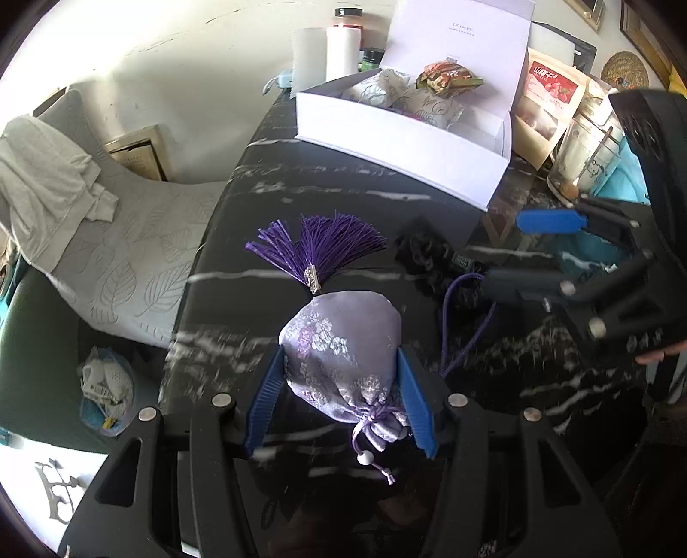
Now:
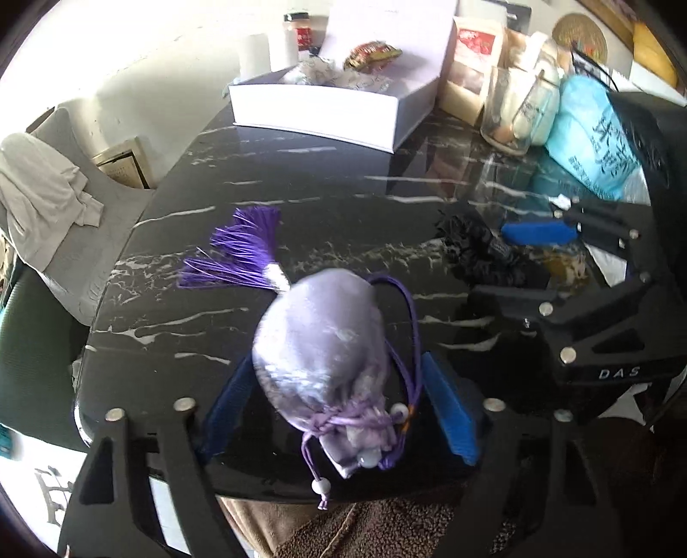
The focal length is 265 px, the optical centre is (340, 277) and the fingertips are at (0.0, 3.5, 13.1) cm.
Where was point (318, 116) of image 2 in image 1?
[402, 150]
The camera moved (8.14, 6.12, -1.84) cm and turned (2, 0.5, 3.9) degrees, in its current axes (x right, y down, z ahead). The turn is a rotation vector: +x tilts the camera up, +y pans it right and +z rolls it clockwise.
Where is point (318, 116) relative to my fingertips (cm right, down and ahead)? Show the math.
Match in image 1: (402, 150)
Lens distortion: too large to triangulate
Depth by eye ~ 24.9 cm
Right of the camera ~ -2.3 cm
Down from the camera ~ -17.5 cm
From the fingertips = (right, down, depth) - fingertips = (-2.3, -17.5, 24.9) - (0.0, 3.5, 13.1) = (-2.3, -21.0, 11.8) cm
Would the fingertips close on that exact spot? no
